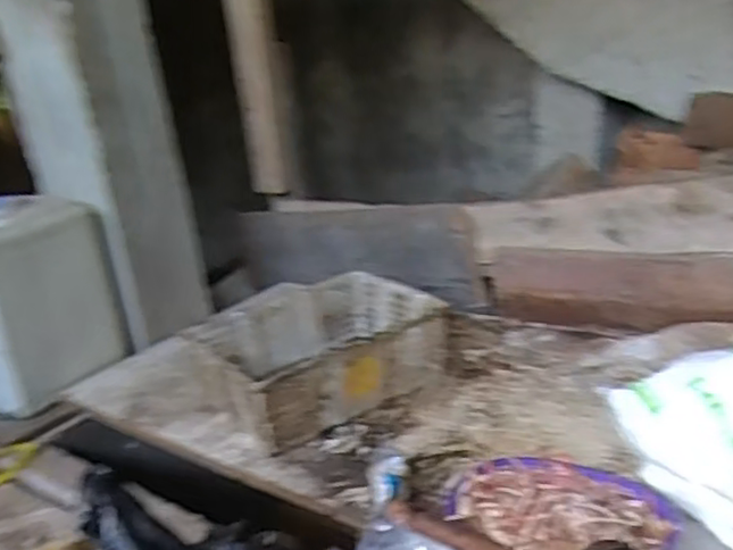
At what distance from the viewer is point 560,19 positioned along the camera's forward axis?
264.0cm

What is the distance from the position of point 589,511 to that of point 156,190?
4.228ft

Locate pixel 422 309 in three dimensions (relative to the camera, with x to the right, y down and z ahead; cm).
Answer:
(11.8, 7.4, 156.5)

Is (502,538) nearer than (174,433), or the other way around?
(502,538)

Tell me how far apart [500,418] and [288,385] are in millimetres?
400

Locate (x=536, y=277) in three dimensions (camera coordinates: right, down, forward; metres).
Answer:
(0.398, 0.007, 1.731)

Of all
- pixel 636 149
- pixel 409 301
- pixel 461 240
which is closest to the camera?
pixel 409 301

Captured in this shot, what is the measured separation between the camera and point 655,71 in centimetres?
253.4

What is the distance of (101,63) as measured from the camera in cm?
166.7

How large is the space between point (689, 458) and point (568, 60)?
6.458 feet

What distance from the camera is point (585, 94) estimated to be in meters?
2.73

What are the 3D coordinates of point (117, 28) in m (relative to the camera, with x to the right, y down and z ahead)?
(-0.571, -0.564, 1.682)

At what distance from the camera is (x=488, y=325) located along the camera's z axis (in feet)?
5.72

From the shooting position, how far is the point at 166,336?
187.4cm

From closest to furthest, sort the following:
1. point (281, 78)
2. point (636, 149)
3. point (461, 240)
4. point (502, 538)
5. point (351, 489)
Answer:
point (502, 538) → point (351, 489) → point (461, 240) → point (281, 78) → point (636, 149)

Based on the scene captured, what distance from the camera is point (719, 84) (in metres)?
2.40

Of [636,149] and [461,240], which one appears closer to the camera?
[461,240]

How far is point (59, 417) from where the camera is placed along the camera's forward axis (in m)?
1.61

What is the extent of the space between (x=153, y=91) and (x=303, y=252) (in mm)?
627

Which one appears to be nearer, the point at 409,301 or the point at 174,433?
the point at 174,433

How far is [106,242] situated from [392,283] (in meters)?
0.69

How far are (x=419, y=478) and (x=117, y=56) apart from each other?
115.9 cm

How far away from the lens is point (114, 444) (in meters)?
1.61
